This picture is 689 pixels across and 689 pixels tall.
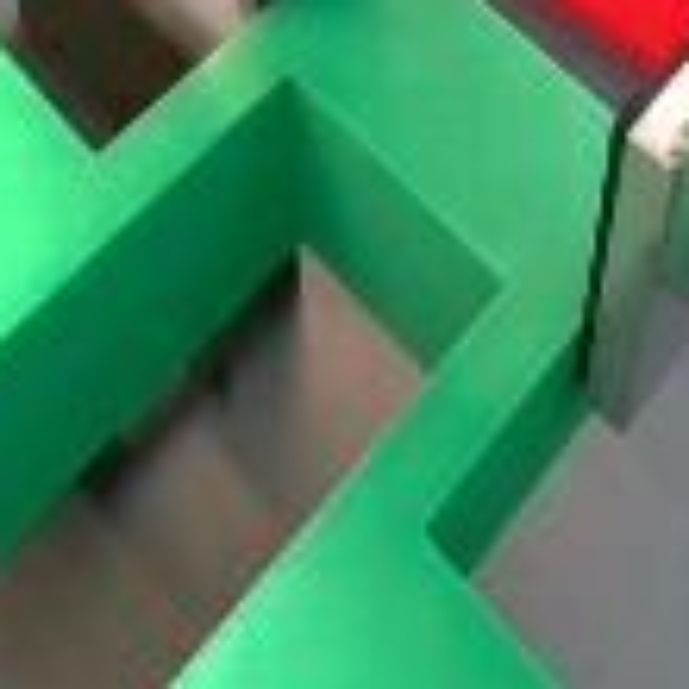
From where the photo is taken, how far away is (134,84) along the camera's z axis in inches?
10.50

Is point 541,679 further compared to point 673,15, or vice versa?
point 673,15

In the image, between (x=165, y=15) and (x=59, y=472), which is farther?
(x=165, y=15)

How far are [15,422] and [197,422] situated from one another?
0.329ft

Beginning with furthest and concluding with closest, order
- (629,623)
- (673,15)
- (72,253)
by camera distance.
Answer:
(673,15) > (629,623) > (72,253)

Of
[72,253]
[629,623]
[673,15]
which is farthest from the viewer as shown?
[673,15]

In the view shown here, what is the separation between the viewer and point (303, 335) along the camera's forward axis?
257 millimetres

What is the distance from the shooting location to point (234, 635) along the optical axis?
0.378 feet

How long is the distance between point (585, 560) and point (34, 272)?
0.449ft

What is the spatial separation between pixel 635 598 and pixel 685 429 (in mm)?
39

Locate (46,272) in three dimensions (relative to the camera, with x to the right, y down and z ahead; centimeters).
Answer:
(-4.2, -0.8, 14.2)

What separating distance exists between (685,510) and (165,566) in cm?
12.3

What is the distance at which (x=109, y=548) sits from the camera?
22.9cm

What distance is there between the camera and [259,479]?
23.7 centimetres

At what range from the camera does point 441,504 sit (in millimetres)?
124

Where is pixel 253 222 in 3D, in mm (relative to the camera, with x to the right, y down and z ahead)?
(-15, -15, 166)

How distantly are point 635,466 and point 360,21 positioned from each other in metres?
0.117

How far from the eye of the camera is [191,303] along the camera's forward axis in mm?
164

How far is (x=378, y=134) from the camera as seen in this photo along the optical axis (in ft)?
0.498

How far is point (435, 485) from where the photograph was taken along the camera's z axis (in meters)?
0.124

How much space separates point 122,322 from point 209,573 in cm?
8.4

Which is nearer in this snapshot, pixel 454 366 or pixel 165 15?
pixel 454 366

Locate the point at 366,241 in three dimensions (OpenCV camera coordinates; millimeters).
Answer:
(4, -13, 164)
